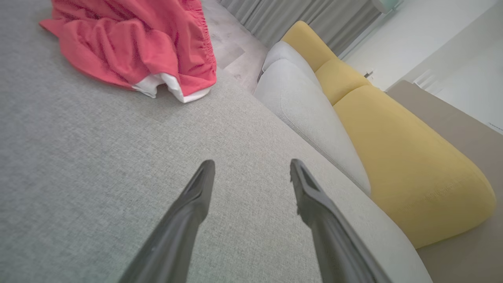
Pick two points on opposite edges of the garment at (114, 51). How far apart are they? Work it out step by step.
Actual span ≈ 17.0 cm
Opposite edges: (61, 51), (213, 51)
Apparent span = 213 - 61 = 152 px
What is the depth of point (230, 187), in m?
0.200
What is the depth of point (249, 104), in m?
0.367
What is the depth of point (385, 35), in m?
2.389
